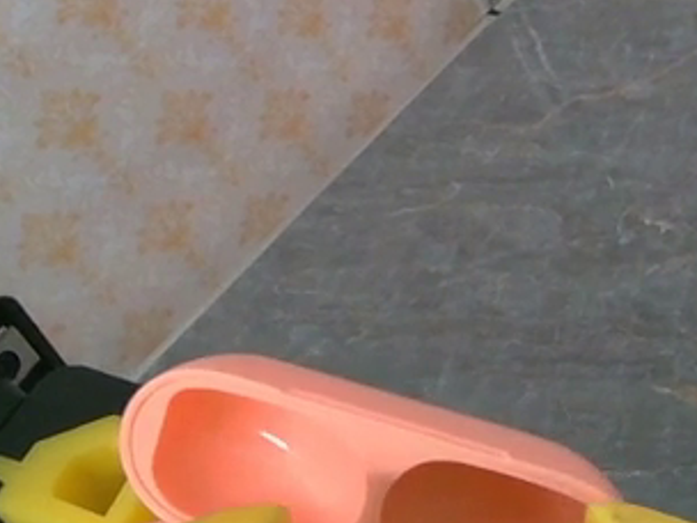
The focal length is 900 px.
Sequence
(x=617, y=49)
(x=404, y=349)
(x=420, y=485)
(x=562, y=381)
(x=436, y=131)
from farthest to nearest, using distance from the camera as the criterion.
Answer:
(x=436, y=131) > (x=617, y=49) > (x=404, y=349) > (x=562, y=381) > (x=420, y=485)

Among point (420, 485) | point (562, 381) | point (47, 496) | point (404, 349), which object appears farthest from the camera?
point (404, 349)

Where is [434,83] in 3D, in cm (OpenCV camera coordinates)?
(7.6, -15.7, 77.8)

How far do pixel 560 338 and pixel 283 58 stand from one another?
0.395 meters

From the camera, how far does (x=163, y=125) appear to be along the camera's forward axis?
74.7cm

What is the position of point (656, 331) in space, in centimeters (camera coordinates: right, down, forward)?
(17.1, 3.9, 48.7)

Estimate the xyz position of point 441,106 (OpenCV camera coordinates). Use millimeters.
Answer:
(79, -131, 748)

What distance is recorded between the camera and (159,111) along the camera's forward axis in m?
0.741

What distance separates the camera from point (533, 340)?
0.528 meters

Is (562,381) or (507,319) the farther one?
(507,319)

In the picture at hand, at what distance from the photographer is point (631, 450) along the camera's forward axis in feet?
1.469

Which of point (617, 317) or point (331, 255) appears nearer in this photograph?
point (617, 317)

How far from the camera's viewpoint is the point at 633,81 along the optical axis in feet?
2.104

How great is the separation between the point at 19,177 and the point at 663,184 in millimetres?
469

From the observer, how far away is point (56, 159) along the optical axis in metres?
0.707

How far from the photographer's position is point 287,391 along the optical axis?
102 millimetres

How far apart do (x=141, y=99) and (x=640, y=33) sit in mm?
401

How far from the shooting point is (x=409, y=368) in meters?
0.567

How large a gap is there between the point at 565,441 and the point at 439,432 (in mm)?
395

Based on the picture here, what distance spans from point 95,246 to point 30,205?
0.204 ft

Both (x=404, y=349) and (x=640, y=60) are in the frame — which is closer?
(x=404, y=349)

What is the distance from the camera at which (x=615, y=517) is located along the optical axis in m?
0.084

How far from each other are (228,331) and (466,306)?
20.2 cm
